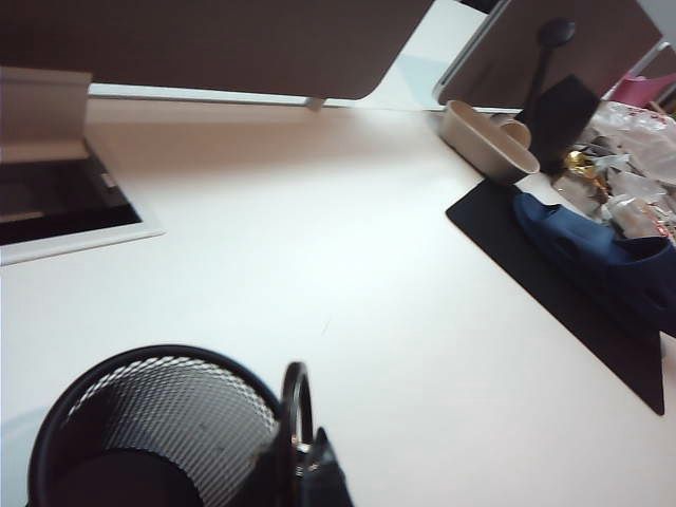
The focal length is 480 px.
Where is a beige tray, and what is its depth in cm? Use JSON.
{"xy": [488, 139], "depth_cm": 85.5}
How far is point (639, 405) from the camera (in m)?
0.57
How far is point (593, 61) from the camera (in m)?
1.25
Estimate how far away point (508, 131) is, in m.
0.89
